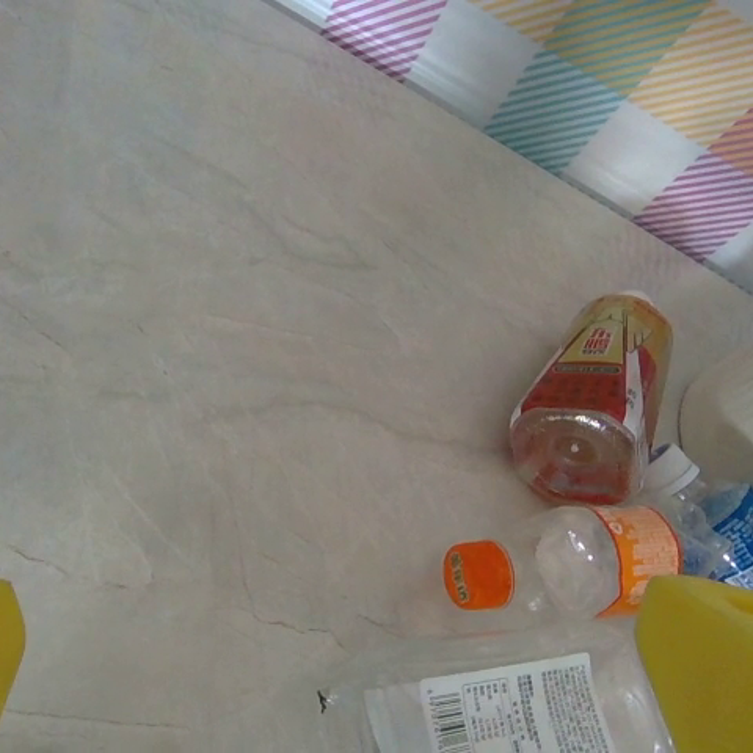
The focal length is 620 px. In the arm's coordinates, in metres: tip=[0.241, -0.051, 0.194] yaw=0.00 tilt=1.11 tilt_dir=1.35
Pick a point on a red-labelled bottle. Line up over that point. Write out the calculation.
Red-labelled bottle: at (592, 400)
Where the gripper would land: (134, 724)
Error right in the picture: about 0.197 m
Error up in the picture: about 0.147 m
Picture right, in the arm's axes = (cos(yaw), sin(yaw)) = (cos(0.00), sin(0.00)) = (1.000, 0.000)
Picture up, in the arm's axes = (-sin(yaw), cos(yaw)) = (0.000, 1.000)
Move = error right * picture right + error up * picture up = 0.197 * (1.000, 0.000) + 0.147 * (0.000, 1.000) = (0.197, 0.147) m
Target = tip + move = (0.241, -0.051) + (0.197, 0.147) = (0.438, 0.096) m
Length of the move = sqrt(0.197^2 + 0.147^2) = 0.246 m
Already lined up (within 0.02 m)? 0.246 >= 0.02, so no
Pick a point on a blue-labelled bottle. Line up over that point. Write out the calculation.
Blue-labelled bottle: at (749, 535)
Where the gripper would land: (134, 724)
Error right in the picture: about 0.299 m
Error up in the picture: about 0.092 m
Picture right, in the arm's axes = (cos(yaw), sin(yaw)) = (cos(0.00), sin(0.00)) = (1.000, 0.000)
Picture up, in the arm's axes = (-sin(yaw), cos(yaw)) = (0.000, 1.000)
Move = error right * picture right + error up * picture up = 0.299 * (1.000, 0.000) + 0.092 * (0.000, 1.000) = (0.299, 0.092) m
Target = tip + move = (0.241, -0.051) + (0.299, 0.092) = (0.540, 0.041) m
Length of the move = sqrt(0.299^2 + 0.092^2) = 0.313 m
Already lined up (within 0.02 m)? 0.313 >= 0.02, so no
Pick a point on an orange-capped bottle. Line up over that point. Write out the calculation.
Orange-capped bottle: at (568, 556)
Where the gripper would land: (134, 724)
Error right in the picture: about 0.177 m
Error up in the picture: about 0.069 m
Picture right, in the arm's axes = (cos(yaw), sin(yaw)) = (cos(0.00), sin(0.00)) = (1.000, 0.000)
Picture up, in the arm's axes = (-sin(yaw), cos(yaw)) = (0.000, 1.000)
Move = error right * picture right + error up * picture up = 0.177 * (1.000, 0.000) + 0.069 * (0.000, 1.000) = (0.177, 0.069) m
Target = tip + move = (0.241, -0.051) + (0.177, 0.069) = (0.418, 0.018) m
Length of the move = sqrt(0.177^2 + 0.069^2) = 0.190 m
Already lined up (within 0.02 m)? 0.190 >= 0.02, so no
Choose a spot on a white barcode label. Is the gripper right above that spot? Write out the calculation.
White barcode label: at (505, 708)
Where the gripper would land: (134, 724)
Error right in the picture: about 0.130 m
Error up in the picture: about 0.005 m
Picture right, in the arm's axes = (cos(yaw), sin(yaw)) = (cos(0.00), sin(0.00)) = (1.000, 0.000)
Picture up, in the arm's axes = (-sin(yaw), cos(yaw)) = (0.000, 1.000)
Move = error right * picture right + error up * picture up = 0.130 * (1.000, 0.000) + 0.005 * (0.000, 1.000) = (0.130, 0.005) m
Target = tip + move = (0.241, -0.051) + (0.130, 0.005) = (0.371, -0.046) m
Length of the move = sqrt(0.130^2 + 0.005^2) = 0.130 m
Lined up (within 0.02 m)? 0.130 >= 0.02, so no
